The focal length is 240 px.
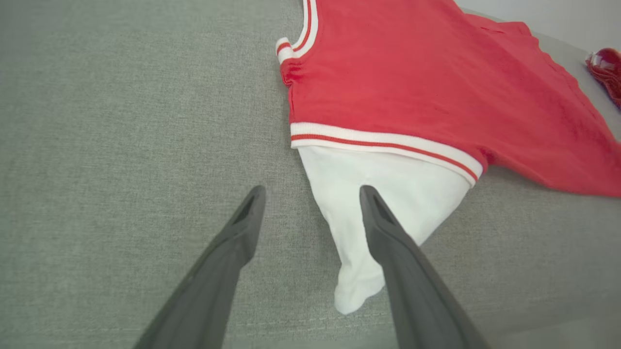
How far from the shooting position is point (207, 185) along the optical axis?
0.149m

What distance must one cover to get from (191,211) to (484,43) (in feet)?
1.158

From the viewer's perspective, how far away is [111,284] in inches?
4.82

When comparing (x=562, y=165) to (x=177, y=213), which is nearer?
(x=177, y=213)

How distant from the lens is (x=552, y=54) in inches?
14.17

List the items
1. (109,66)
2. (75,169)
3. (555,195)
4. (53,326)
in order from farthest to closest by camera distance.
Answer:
(555,195)
(109,66)
(75,169)
(53,326)

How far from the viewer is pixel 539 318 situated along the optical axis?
0.196 m

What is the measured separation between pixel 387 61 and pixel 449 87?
0.217 ft

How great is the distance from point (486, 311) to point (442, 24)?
29.9 cm

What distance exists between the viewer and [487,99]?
0.233 meters

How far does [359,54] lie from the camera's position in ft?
0.728

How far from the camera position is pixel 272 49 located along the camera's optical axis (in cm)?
20.4

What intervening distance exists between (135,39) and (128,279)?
17.9 cm

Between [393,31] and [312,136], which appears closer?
[312,136]

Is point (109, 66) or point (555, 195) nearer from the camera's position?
point (109, 66)

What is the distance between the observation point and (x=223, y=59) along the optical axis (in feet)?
0.622

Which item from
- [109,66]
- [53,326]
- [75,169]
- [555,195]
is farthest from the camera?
[555,195]

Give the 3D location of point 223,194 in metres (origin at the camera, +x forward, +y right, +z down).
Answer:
(0.150, -0.053, 0.017)

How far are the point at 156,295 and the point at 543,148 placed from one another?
0.341 m

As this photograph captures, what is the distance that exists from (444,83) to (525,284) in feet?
0.629

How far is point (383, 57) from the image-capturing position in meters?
0.227

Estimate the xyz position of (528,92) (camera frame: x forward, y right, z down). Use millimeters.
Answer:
(256, 247, -84)

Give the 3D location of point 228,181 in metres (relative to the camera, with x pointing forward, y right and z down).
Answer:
(0.152, -0.051, 0.009)
